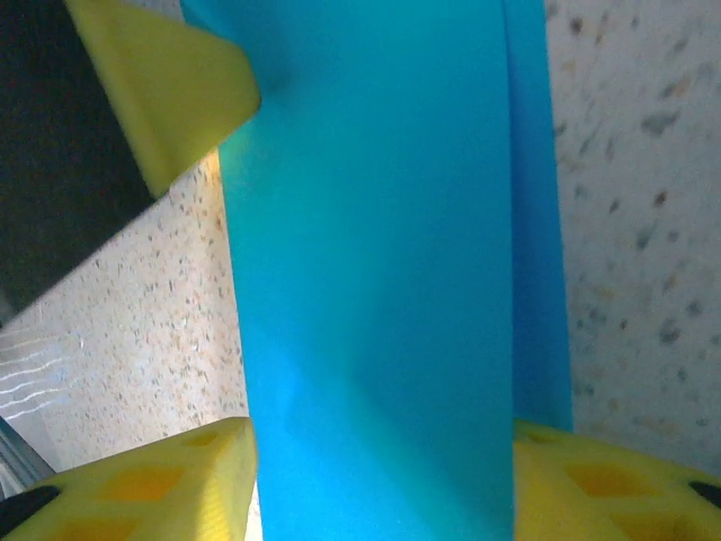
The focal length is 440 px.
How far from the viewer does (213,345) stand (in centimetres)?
16.8

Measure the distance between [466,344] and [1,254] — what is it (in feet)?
0.294

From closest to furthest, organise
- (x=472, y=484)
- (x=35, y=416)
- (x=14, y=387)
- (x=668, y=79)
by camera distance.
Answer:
(x=668, y=79), (x=472, y=484), (x=35, y=416), (x=14, y=387)

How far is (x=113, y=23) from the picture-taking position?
0.073 metres

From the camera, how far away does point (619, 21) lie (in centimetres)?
6.9

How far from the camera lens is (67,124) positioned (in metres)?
0.073

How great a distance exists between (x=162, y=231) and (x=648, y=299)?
16.4 cm

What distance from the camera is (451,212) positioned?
0.307ft

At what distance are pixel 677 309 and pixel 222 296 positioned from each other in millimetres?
133

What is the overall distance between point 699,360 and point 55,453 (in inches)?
17.62

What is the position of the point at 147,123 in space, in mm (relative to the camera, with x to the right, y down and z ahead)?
(-38, -27, 78)

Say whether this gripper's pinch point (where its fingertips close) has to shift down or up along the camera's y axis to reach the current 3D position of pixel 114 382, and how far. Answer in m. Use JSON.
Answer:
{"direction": "down", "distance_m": 0.025}

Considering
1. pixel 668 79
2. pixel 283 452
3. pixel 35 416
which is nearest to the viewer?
pixel 668 79

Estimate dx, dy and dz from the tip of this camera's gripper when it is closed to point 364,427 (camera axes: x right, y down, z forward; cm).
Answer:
(-0.1, 0.8, 3.1)

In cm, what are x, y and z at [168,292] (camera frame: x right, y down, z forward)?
(-8.0, 0.7, 18.1)

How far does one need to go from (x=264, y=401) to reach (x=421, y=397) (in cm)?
6.7

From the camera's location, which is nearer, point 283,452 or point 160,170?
point 160,170

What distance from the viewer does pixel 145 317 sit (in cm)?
20.0

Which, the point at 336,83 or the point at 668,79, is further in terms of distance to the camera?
the point at 336,83

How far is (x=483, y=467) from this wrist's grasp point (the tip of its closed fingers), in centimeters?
2.9

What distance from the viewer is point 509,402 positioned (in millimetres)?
94

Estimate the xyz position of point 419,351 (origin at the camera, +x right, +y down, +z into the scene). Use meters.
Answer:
(0.014, 0.018, 0.106)

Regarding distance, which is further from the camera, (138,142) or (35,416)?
(35,416)

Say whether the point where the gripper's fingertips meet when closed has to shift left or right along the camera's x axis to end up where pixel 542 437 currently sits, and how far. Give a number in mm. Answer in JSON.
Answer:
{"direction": "right", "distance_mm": 31}

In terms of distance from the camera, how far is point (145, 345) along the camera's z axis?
206 millimetres

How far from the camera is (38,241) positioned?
76 millimetres

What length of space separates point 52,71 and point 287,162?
2.31 inches
